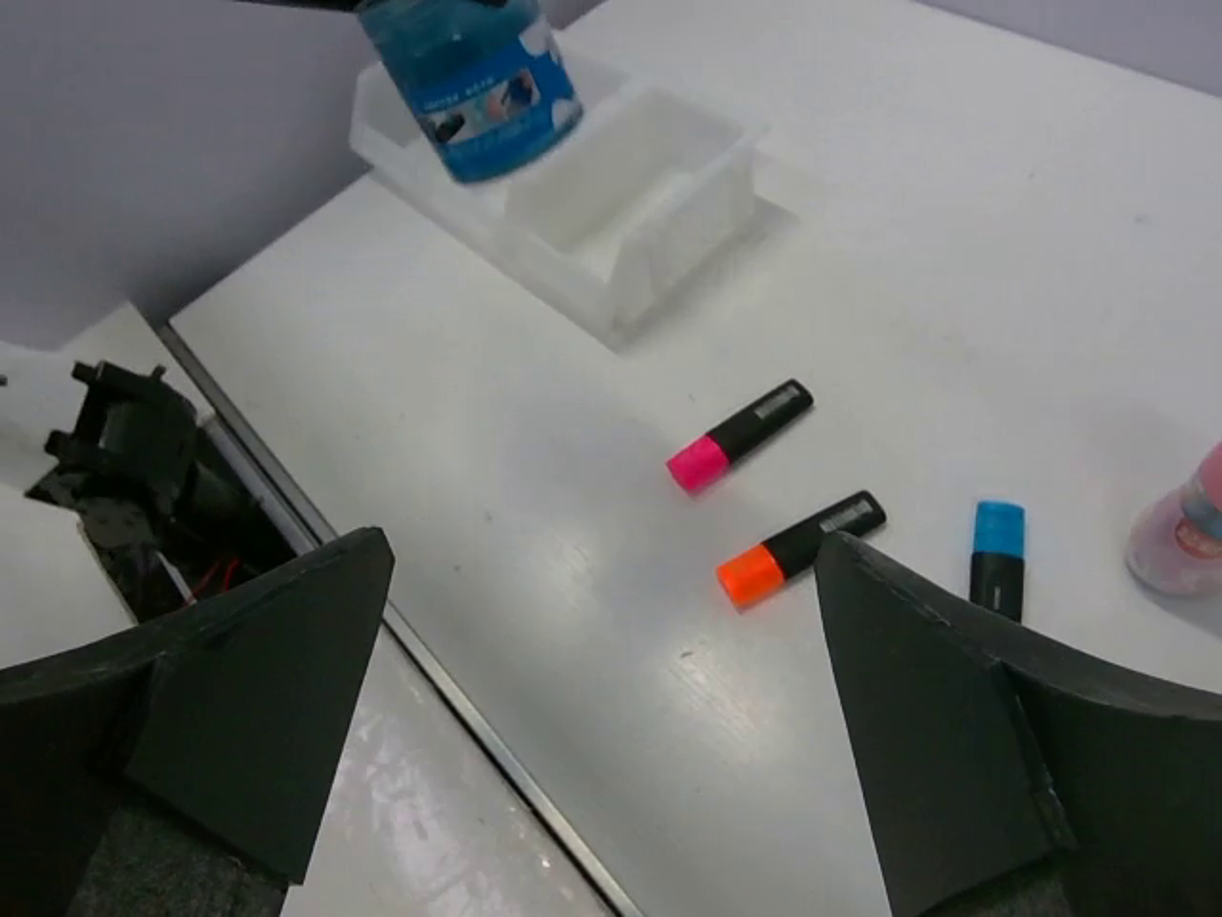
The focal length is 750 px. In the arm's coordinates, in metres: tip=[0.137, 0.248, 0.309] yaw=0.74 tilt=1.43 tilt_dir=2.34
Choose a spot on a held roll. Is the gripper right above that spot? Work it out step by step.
Held roll: at (470, 75)
Going straight down, the gripper lands at: (741, 777)
Offset right in the image ≈ -0.052 m
Offset up in the image ≈ 0.186 m
Image right, in the arm's axes = (cos(yaw), sin(yaw)) = (cos(0.74), sin(0.74)) = (0.738, 0.674)
Image up, in the arm's axes = (-sin(yaw), cos(yaw)) = (-0.674, 0.738)
Move = offset right × image right + offset up × image up = -0.052 × (0.738, 0.674) + 0.186 × (-0.674, 0.738) = (-0.164, 0.102) m
Target = tip + move = (0.137, 0.248) + (-0.164, 0.102) = (-0.027, 0.350) m
Distance to move = √((-0.164)² + 0.102²) = 0.193 m
Lined up (within 0.02 m)? 0.193 ≥ 0.02, so no
